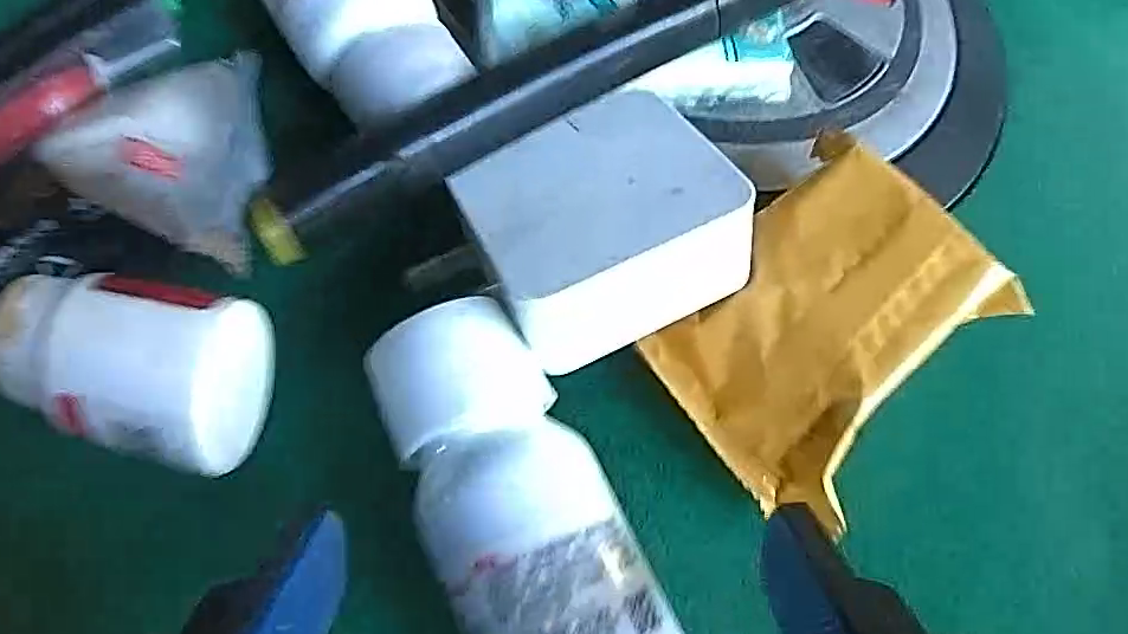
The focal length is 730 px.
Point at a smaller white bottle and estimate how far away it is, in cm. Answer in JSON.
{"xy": [530, 544], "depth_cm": 11.2}
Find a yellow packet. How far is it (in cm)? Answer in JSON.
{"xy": [865, 272], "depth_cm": 14.1}
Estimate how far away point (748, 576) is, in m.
0.15
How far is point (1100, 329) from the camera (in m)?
0.17
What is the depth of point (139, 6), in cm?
16.2
